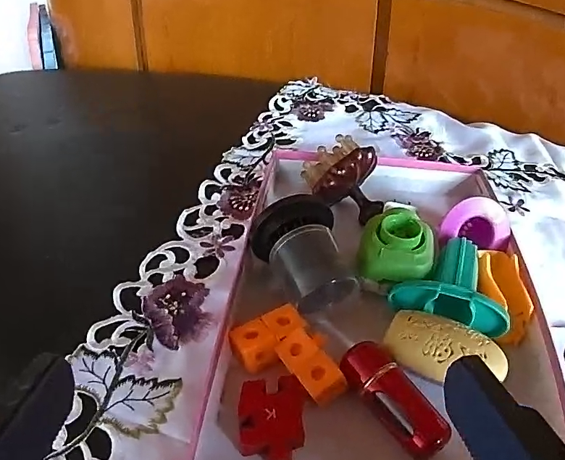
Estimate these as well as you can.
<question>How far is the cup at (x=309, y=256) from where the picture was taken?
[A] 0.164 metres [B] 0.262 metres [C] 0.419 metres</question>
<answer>[B]</answer>
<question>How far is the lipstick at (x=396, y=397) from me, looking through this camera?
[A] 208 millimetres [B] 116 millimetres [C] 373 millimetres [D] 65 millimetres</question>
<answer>[A]</answer>
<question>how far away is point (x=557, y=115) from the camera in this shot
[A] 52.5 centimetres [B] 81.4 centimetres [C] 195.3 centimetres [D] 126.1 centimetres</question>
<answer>[A]</answer>
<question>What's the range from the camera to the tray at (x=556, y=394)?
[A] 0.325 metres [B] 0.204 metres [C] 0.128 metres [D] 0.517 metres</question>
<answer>[B]</answer>
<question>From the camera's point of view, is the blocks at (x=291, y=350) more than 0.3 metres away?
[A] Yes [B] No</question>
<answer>[B]</answer>
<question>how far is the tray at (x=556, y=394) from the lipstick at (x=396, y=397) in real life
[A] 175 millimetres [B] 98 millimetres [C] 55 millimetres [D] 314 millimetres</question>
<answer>[B]</answer>
